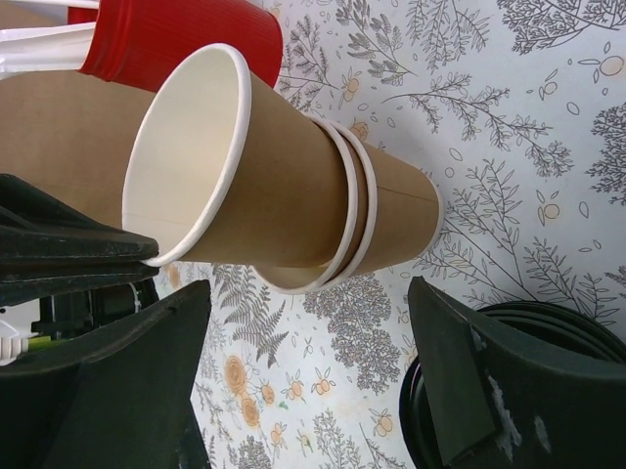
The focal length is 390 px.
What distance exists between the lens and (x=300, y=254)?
16.5cm

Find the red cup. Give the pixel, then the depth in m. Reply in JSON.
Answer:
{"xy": [186, 39], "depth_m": 0.298}

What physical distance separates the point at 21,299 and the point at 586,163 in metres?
0.245

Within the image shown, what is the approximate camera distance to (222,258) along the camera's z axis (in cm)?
14.5

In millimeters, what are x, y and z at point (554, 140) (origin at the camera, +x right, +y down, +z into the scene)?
(125, -51, 197)

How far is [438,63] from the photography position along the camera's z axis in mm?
244

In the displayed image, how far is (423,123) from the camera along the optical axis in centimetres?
25.2

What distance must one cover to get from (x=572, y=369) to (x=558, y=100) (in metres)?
0.181

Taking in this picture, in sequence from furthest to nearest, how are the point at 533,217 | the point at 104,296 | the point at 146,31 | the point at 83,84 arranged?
the point at 104,296 > the point at 83,84 > the point at 146,31 > the point at 533,217

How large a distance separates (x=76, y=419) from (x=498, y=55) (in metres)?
0.252

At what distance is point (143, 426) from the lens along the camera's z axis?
3.61 inches

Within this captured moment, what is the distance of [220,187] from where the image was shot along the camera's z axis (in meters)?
0.117

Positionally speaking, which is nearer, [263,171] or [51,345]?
[263,171]

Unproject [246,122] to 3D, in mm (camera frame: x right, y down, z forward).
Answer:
(-20, -36, 118)

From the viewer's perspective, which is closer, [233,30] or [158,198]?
[158,198]

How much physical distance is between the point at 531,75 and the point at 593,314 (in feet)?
0.419

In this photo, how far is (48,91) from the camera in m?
0.440

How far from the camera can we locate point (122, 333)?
9.1cm
